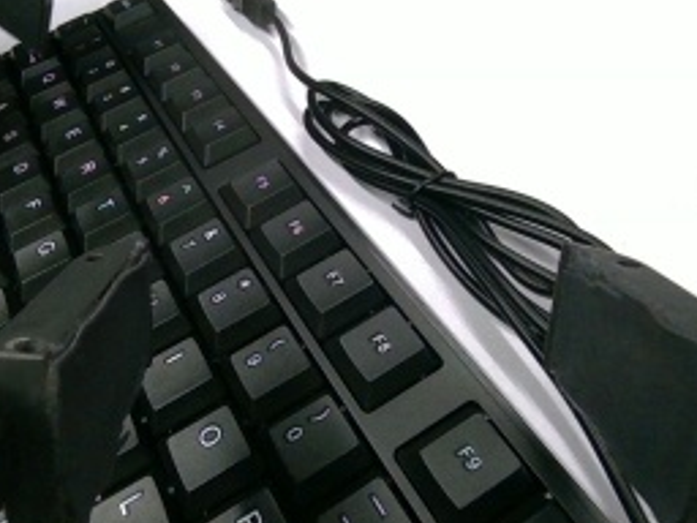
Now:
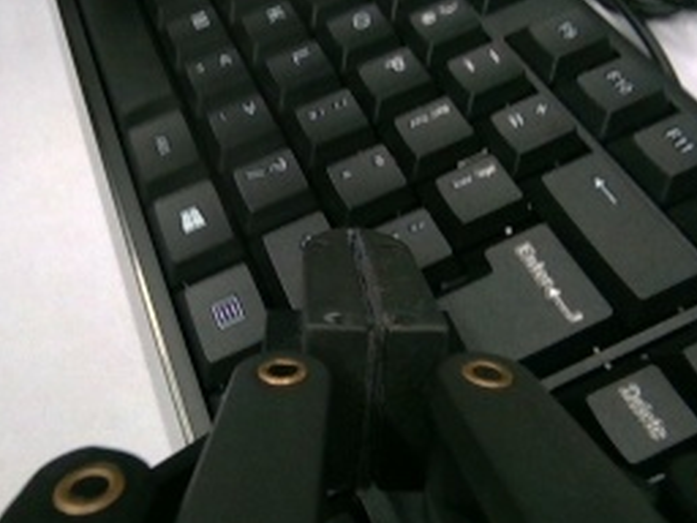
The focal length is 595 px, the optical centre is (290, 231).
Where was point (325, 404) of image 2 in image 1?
on the gripper
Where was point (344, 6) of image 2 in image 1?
[192, 403]
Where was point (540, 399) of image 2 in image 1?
on the gripper
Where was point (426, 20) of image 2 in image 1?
[290, 437]
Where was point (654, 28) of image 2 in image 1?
hidden
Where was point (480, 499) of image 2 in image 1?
on the gripper
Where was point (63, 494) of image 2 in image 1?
on the gripper
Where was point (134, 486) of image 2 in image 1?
on the gripper
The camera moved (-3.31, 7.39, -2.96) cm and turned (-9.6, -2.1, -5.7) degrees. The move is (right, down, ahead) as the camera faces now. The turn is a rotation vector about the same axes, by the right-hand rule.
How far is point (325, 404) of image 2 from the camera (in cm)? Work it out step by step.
Same point in image 1: it moves with the camera, so can't triangulate
Estimated depth: about 6.2 cm
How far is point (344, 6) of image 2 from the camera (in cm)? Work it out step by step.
Same point in image 1: (192, 403)
Lens distortion: small
Corrected for the turn = (192, 403) rotated by (9.6, 2.1, 5.7) degrees = (206, 290)
Disparity in y = 290 - 6 = 284 px
Pixels from centre = 290 - 231 = 59 px
Depth = (focal length * move down - pixels from centre * move ahead) / disparity = (595 * 7.39 - 59 * (-2.96)) / 284 = (4397.05 - (-174.64)) / 284 = 4571.69 / 284 = 16.1 cm
